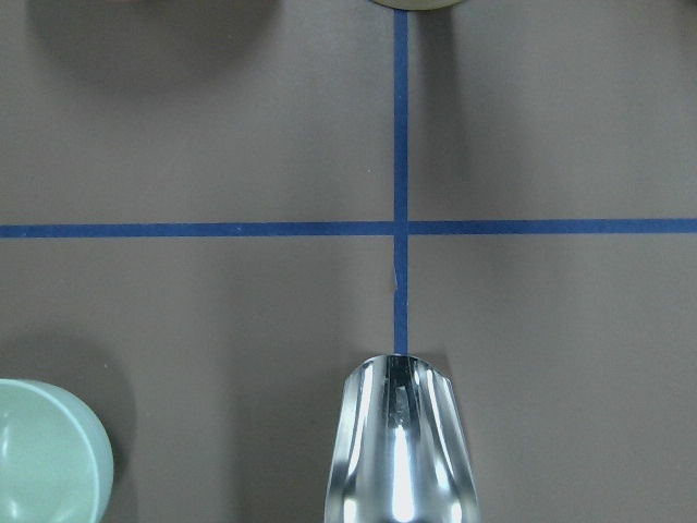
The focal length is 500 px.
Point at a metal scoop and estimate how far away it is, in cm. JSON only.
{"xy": [393, 425], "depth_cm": 34.2}
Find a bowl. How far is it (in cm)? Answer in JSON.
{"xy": [57, 458], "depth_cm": 37.6}
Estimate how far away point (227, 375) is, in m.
0.373
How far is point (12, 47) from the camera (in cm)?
39.6
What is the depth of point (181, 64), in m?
0.383
